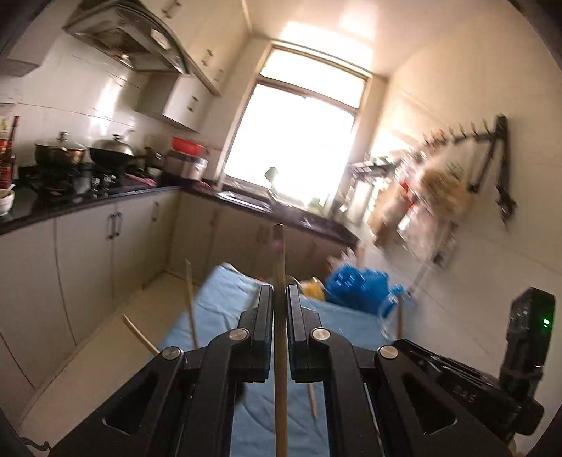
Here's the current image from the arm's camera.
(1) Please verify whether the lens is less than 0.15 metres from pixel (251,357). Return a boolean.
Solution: true
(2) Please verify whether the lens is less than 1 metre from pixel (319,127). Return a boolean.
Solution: false
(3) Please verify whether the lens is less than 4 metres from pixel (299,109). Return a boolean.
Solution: true
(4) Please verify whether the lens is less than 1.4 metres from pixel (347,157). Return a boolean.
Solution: false
